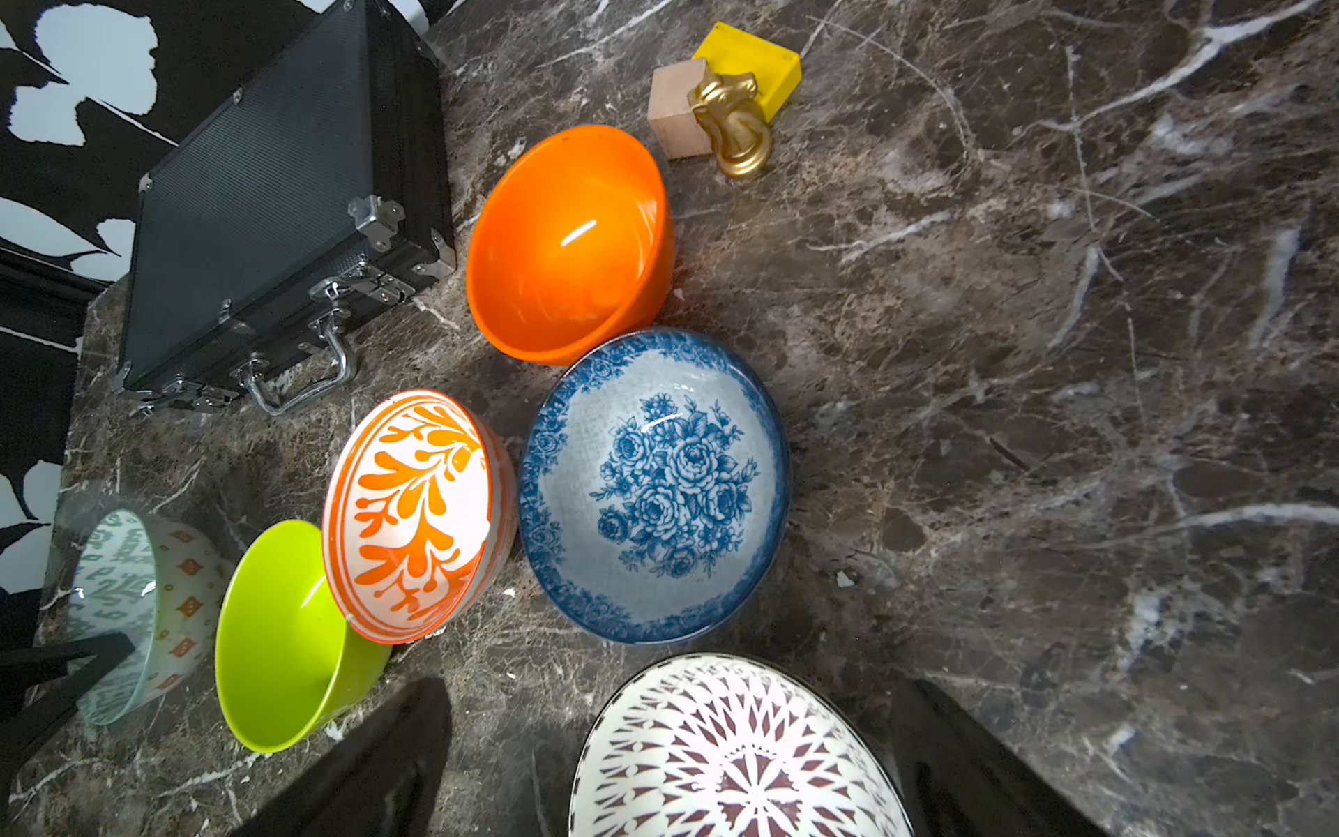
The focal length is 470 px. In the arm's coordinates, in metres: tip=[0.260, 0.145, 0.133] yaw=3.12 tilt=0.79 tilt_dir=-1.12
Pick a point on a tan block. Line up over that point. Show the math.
Tan block: pixel (676, 129)
Going straight down, the gripper lands at: (787, 616)
Error right in the image ≈ -0.042 m
Error up in the image ≈ 0.233 m
Image right, in the arm's axes = (cos(yaw), sin(yaw)) = (cos(3.12), sin(3.12)) = (-1.000, 0.022)
Image up, in the arm's axes = (-sin(yaw), cos(yaw)) = (-0.022, -1.000)
Move = error right · image right + error up · image up = -0.042 · (-1.000, 0.022) + 0.233 · (-0.022, -1.000) = (0.037, -0.234) m
New position = tip + move = (0.260, 0.145) + (0.037, -0.234) = (0.297, -0.089) m
Distance to move = √(0.037² + (-0.234)²) = 0.237 m
Lined up to begin with (within 0.02 m)? 0.237 ≥ 0.02, so no
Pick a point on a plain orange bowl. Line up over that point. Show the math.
Plain orange bowl: pixel (569, 268)
Going straight down, the gripper lands at: (787, 616)
Error right in the image ≈ -0.105 m
Error up in the image ≈ 0.168 m
Image right, in the arm's axes = (cos(yaw), sin(yaw)) = (cos(3.12), sin(3.12)) = (-1.000, 0.022)
Image up, in the arm's axes = (-sin(yaw), cos(yaw)) = (-0.022, -1.000)
Move = error right · image right + error up · image up = -0.105 · (-1.000, 0.022) + 0.168 · (-0.022, -1.000) = (0.101, -0.170) m
New position = tip + move = (0.260, 0.145) + (0.101, -0.170) = (0.361, -0.025) m
Distance to move = √(0.101² + (-0.170)²) = 0.198 m
Lined up to begin with (within 0.02 m)? 0.198 ≥ 0.02, so no
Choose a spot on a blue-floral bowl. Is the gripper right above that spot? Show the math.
Blue-floral bowl: pixel (657, 455)
Going straight down, the gripper lands at: (787, 616)
Error right in the image ≈ -0.057 m
Error up in the image ≈ 0.069 m
Image right, in the arm's axes = (cos(yaw), sin(yaw)) = (cos(3.12), sin(3.12)) = (-1.000, 0.022)
Image up, in the arm's axes = (-sin(yaw), cos(yaw)) = (-0.022, -1.000)
Move = error right · image right + error up · image up = -0.057 · (-1.000, 0.022) + 0.069 · (-0.022, -1.000) = (0.055, -0.070) m
New position = tip + move = (0.260, 0.145) + (0.055, -0.070) = (0.315, 0.075) m
Distance to move = √(0.055² + (-0.070)²) = 0.089 m
Lined up (within 0.02 m)? 0.089 ≥ 0.02, so no
